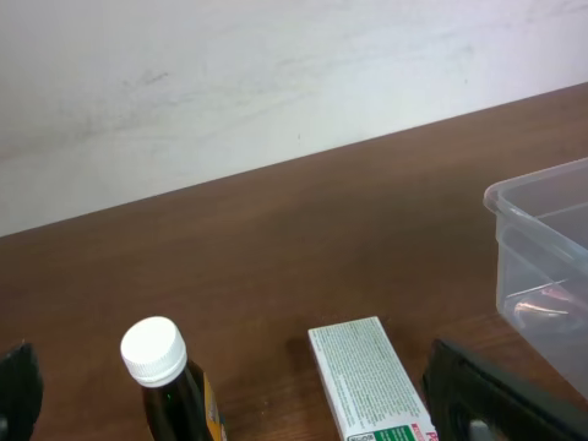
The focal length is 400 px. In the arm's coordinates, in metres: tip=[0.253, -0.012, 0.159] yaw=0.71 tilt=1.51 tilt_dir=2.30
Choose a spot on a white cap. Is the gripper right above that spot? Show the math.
White cap: pixel (164, 380)
Where the gripper would land: below the picture
Offset right in the picture ≈ -0.046 m
Offset up in the picture ≈ 0.051 m
Picture right, in the arm's axes = (cos(yaw), sin(yaw)) = (cos(0.71), sin(0.71)) = (0.758, 0.652)
Picture up, in the arm's axes = (-sin(yaw), cos(yaw)) = (-0.652, 0.758)
Move = offset right × picture right + offset up × picture up = -0.046 × (0.758, 0.652) + 0.051 × (-0.652, 0.758) = (-0.068, 0.009) m
New position = tip + move = (0.253, -0.012) + (-0.068, 0.009) = (0.185, -0.003) m
Length of the move = √((-0.068)² + 0.009²) = 0.069 m
Lined up (within 0.02 m)? 0.069 ≥ 0.02, so no
